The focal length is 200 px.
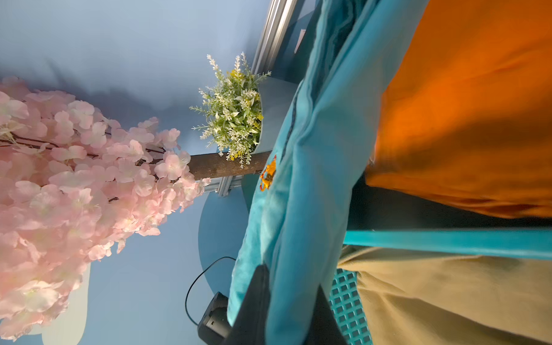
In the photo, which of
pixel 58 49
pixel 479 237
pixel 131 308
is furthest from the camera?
pixel 131 308

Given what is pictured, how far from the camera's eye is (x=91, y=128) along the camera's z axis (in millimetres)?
314

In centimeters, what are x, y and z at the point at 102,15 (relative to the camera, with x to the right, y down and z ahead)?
(-25.0, -21.0, 28.5)

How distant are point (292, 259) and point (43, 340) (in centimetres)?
84.8

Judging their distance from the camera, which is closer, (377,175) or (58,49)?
(377,175)

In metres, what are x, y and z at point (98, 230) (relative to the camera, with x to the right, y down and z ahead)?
(-0.226, 0.069, 0.261)

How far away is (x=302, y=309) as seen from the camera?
0.214ft

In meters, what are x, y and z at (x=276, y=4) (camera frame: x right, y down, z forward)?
(0.000, -0.252, 0.322)

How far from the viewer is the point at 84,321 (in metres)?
0.581

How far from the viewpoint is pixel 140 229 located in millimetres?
354

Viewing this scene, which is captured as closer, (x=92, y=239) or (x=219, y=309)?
(x=92, y=239)

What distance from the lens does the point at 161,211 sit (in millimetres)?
353

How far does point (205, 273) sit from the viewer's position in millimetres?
710

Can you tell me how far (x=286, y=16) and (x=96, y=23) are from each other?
28.6 centimetres

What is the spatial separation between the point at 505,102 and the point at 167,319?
2.741 ft

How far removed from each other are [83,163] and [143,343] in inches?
22.31

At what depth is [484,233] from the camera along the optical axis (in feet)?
0.400

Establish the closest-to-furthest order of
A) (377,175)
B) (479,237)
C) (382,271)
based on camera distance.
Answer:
1. (479,237)
2. (382,271)
3. (377,175)

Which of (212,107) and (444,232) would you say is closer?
(444,232)

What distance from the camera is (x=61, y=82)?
0.332m

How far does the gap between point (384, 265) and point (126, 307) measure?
746 mm

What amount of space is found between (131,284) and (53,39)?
0.629 m

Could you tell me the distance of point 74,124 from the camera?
0.305 metres
